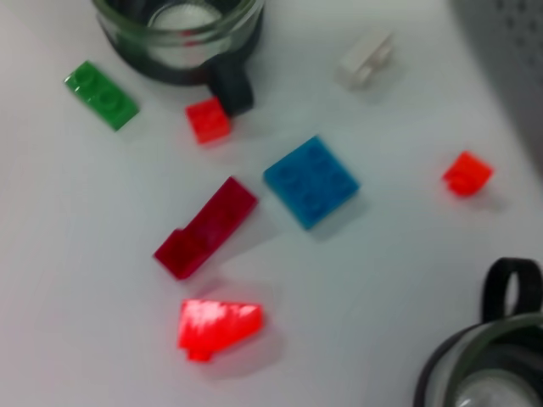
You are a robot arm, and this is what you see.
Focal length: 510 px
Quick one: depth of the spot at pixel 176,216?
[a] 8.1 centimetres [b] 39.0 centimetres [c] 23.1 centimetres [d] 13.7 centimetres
c
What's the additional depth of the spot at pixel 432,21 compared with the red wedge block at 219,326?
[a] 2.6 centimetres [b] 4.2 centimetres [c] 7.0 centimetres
c
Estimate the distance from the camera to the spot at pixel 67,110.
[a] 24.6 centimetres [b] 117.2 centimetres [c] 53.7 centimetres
a
